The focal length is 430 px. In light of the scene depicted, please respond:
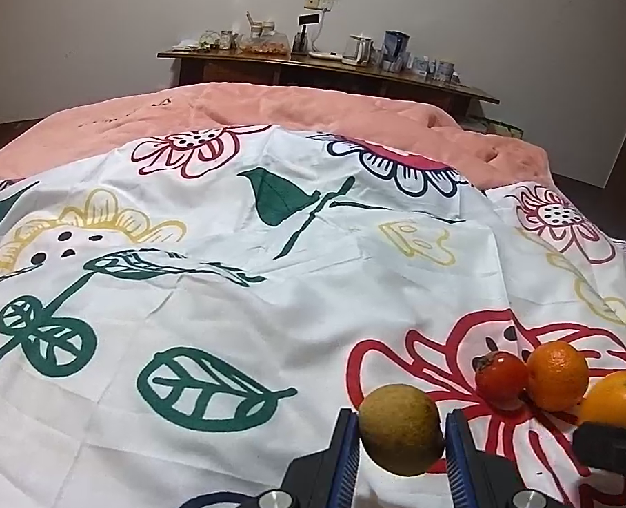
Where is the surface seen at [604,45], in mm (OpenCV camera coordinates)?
(2038, -1702, 2359)

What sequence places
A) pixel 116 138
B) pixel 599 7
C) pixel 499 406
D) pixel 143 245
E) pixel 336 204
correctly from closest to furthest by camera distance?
pixel 499 406, pixel 336 204, pixel 143 245, pixel 116 138, pixel 599 7

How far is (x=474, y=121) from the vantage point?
2.640 meters

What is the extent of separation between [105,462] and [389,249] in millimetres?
226

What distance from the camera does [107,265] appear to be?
216 mm

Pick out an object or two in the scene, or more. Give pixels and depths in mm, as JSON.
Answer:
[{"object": "bed sheet", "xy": [196, 278], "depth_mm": 210}, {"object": "brownish-green fruit", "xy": [401, 429], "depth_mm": 105}]

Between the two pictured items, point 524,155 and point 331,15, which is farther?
point 331,15

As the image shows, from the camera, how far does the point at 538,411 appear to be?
7.78 inches

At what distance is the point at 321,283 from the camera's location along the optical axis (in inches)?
9.85

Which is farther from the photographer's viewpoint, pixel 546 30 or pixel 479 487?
pixel 546 30

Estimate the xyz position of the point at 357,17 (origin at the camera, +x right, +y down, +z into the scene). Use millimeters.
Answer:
(208, -1549, 2448)

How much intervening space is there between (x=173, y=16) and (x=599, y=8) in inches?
116.45

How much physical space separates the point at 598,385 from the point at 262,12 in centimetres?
286.4

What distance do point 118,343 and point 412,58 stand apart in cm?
285.2

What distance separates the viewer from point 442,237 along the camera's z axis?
0.322 m

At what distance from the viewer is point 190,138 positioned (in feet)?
1.942

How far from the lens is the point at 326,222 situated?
35.1 centimetres

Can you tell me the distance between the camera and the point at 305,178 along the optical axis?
18.94 inches
